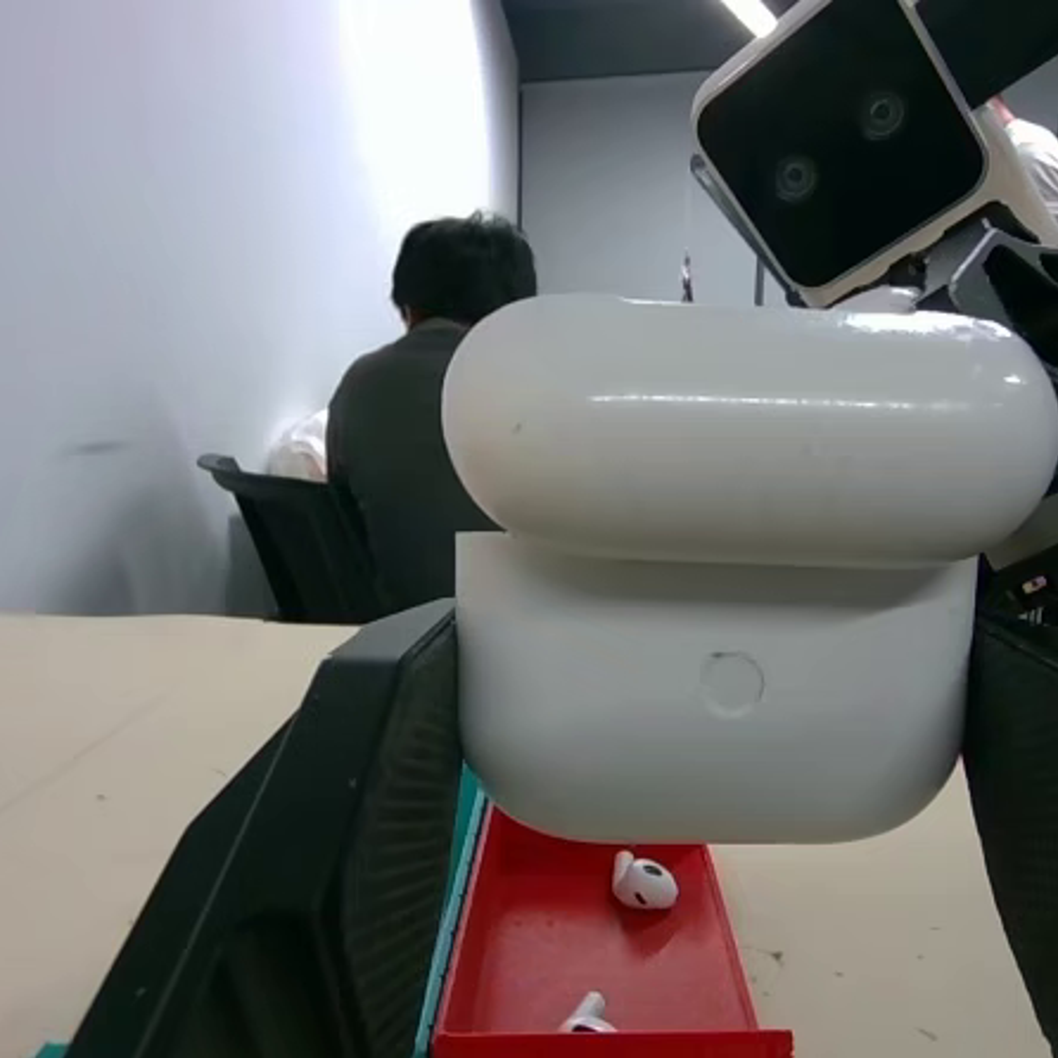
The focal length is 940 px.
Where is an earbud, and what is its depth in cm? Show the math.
Location: (639, 883)
Opposite edges: (612, 873), (677, 898)
Apparent size = √((677 - 612)² + (898 - 873)²) = 70 px
True size ≈ 2.3 cm
Depth = focal length × true size / apparent size = 940 × 2.3 / 70 = 30.9 cm
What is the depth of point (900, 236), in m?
0.170
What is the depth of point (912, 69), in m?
0.157
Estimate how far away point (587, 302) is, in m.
0.085
